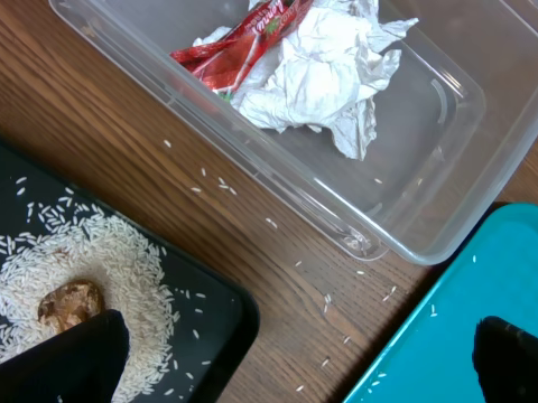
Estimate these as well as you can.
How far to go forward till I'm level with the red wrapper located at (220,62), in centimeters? Around 19.6 cm.
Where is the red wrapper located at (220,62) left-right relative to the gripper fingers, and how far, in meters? Left: 0.056 m.
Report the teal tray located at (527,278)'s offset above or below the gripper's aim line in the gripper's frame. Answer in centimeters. Down: 12.6 cm.
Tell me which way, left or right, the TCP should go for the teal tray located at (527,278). Right.
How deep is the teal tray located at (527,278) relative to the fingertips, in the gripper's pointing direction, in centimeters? Around 18.4 cm.
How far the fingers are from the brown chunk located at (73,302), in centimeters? Around 20.5 cm.
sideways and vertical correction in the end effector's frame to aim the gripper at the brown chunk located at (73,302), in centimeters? Left: 14.8 cm, down: 8.9 cm.
